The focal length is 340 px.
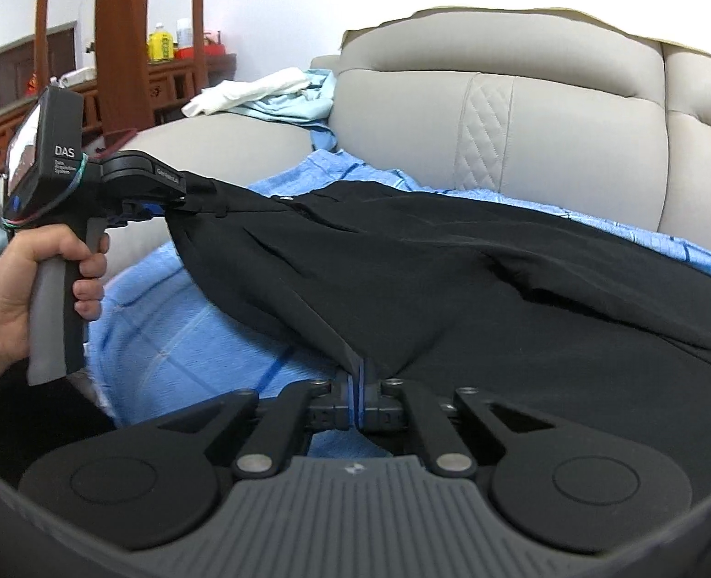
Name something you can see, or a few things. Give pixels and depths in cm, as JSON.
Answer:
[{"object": "sofa", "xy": [566, 141], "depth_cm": 43.9}, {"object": "blue sheet", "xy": [176, 329], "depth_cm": 28.5}, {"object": "black pants", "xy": [452, 274], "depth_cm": 24.3}]

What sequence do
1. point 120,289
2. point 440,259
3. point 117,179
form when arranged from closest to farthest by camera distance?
point 117,179 → point 440,259 → point 120,289

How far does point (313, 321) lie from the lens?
0.188m

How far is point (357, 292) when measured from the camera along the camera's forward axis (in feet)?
0.750

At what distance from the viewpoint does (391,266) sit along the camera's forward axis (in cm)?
24.7

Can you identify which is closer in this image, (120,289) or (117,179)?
(117,179)

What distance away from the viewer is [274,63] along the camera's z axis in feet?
3.411

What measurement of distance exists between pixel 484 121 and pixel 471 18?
0.221 metres

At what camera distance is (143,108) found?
61.8 cm

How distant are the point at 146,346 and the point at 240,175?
1.211ft

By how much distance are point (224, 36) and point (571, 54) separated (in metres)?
1.311

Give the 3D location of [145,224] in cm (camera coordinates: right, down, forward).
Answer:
(-30.5, -9.3, 43.5)

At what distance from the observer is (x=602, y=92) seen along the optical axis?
15.89 inches

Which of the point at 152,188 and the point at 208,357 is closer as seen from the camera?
the point at 152,188

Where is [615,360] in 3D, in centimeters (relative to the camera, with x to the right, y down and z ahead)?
(17.8, 4.9, 18.7)

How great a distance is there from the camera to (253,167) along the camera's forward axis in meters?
0.571

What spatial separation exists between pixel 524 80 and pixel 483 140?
14.2 cm

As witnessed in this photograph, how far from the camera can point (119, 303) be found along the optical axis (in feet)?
1.096
